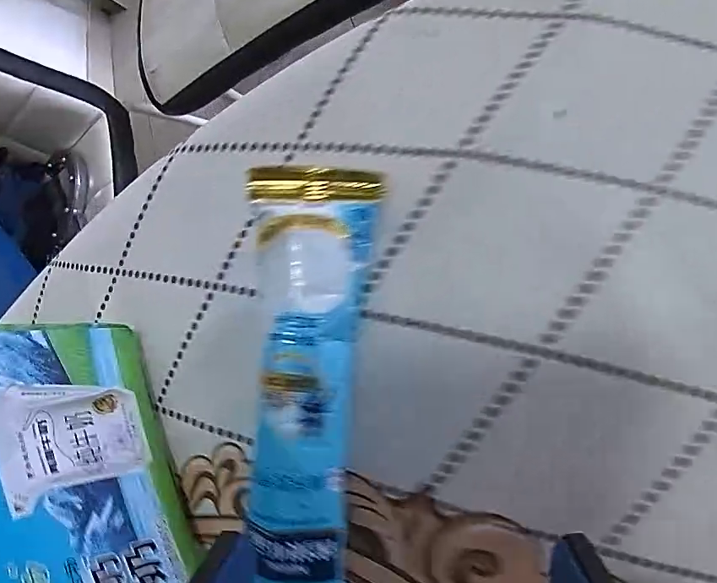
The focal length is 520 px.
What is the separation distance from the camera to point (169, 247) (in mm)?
215

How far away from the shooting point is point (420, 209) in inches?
6.61

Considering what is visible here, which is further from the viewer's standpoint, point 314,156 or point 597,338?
point 314,156

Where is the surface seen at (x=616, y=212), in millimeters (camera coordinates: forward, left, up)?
(141, -75, 27)

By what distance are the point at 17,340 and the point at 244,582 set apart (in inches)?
5.04

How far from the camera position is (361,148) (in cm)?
17.8

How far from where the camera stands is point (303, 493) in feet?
0.521

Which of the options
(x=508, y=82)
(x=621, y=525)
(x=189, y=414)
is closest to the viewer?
(x=621, y=525)

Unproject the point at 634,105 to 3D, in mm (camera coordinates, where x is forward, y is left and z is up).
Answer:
(140, -83, 63)

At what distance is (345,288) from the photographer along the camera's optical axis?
164 mm

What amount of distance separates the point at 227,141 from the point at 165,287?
2.64 inches

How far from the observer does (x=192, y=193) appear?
21.1 centimetres

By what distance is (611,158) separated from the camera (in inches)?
5.61

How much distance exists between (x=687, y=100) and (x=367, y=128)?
0.351 ft

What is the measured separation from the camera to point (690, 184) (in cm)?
13.2

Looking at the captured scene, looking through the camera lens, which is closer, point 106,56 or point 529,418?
point 529,418

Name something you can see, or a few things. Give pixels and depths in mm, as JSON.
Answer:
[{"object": "blue sachet", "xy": [307, 372], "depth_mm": 159}, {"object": "table", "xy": [699, 253], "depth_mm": 130}]

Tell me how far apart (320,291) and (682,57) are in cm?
14.2
